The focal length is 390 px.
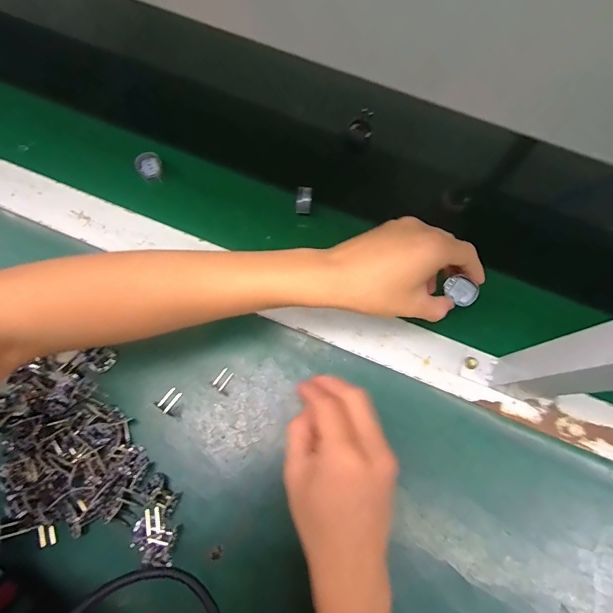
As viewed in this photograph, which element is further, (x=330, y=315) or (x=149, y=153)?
(x=149, y=153)

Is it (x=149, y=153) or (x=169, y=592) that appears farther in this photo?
(x=149, y=153)

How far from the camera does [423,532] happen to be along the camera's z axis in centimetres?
33.1

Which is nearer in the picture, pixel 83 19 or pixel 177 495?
pixel 177 495

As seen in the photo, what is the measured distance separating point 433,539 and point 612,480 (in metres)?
0.167

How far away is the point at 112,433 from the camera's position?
1.084ft

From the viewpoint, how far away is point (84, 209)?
411 millimetres

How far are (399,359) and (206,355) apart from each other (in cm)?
18.3

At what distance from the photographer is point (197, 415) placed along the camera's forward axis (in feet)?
1.161

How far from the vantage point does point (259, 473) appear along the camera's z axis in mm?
337

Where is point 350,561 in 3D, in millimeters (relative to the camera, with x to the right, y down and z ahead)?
(27, 156, 237)

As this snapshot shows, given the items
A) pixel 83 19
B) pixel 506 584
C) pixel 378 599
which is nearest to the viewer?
pixel 378 599

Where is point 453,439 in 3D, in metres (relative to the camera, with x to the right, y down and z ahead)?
(0.133, 0.120, 0.350)

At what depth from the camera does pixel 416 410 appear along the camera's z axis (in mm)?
359

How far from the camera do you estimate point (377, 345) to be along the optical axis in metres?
0.372

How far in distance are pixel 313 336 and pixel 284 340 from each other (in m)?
0.028

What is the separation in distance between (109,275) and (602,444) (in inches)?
17.13

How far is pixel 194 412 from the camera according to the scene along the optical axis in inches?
13.96

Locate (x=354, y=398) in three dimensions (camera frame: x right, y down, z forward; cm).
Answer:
(3.4, 6.5, 27.5)

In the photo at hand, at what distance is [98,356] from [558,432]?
42.9 cm

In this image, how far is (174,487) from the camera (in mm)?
337

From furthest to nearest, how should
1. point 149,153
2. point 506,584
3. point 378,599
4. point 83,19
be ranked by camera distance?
point 83,19 → point 149,153 → point 506,584 → point 378,599

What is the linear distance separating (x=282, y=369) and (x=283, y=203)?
184 millimetres
